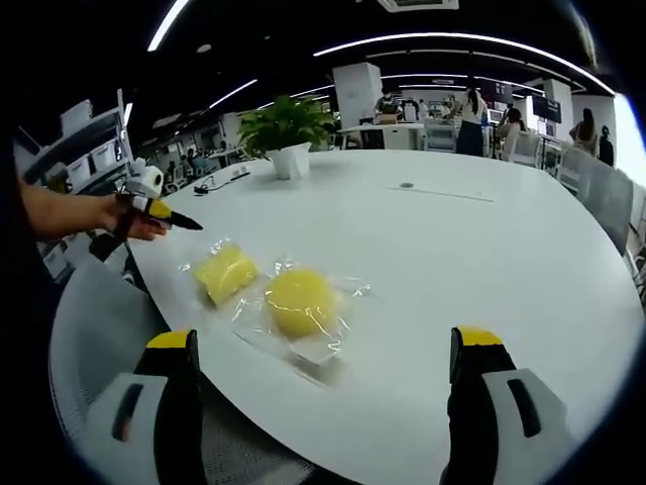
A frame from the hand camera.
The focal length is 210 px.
1. What distance separates point [447, 244] from the camera, in cm? Number only.
31.0
2. What distance separates point [458, 356] from the camera, in cm? Number only.
7.1
3. What distance separates point [336, 140] from the camera, in cm? Number only.
405.9
4. What distance separates point [298, 359] from the camera, in cm? Number only.
19.7
